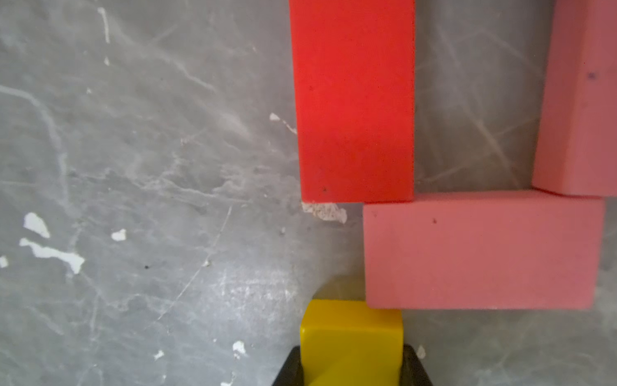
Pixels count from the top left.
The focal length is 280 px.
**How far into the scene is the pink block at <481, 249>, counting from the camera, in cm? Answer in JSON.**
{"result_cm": 6.7}

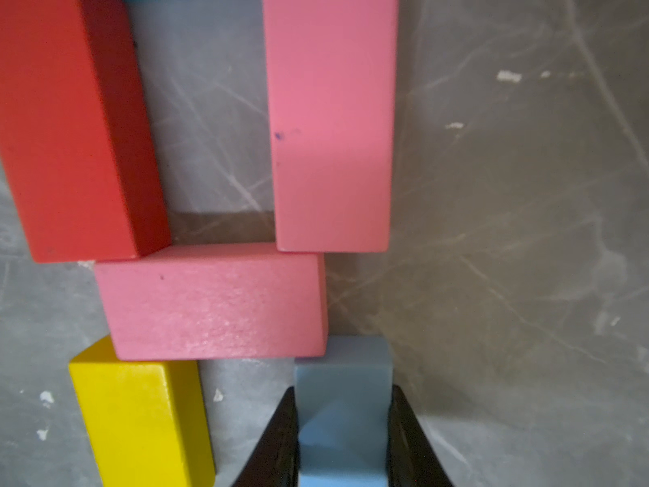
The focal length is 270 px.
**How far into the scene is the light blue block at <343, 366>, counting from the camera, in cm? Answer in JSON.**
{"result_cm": 7.8}

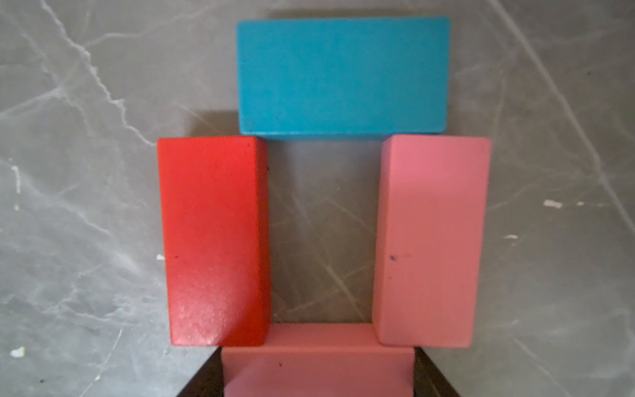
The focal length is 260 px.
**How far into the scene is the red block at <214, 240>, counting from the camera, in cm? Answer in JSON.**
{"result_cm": 7.6}

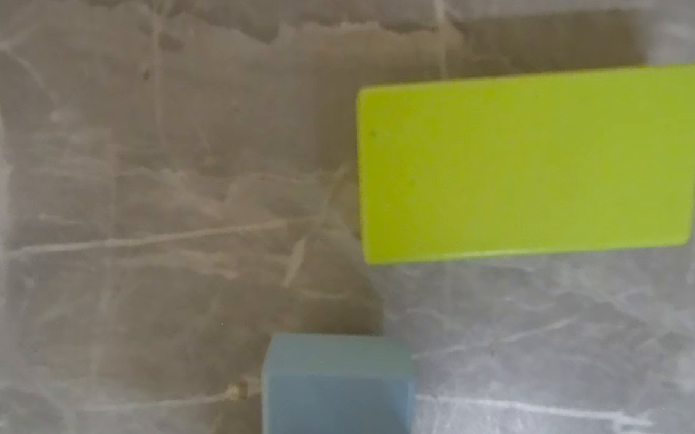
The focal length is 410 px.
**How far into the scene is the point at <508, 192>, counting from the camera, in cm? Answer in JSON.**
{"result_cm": 7.8}

